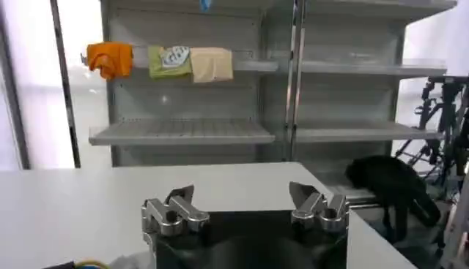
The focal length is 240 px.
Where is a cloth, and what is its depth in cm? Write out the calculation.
Location: (110, 54)
Edges: (87, 61), (132, 61)
Size in pixels = 132 - 87 = 45 px
Physical size: about 18.9 cm
Distance from the camera = focal length * physical size / size in pixels = 240 * 18.9 / 45 = 100.8 cm
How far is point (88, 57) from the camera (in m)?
1.029
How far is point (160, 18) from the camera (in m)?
1.389
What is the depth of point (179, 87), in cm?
145.9
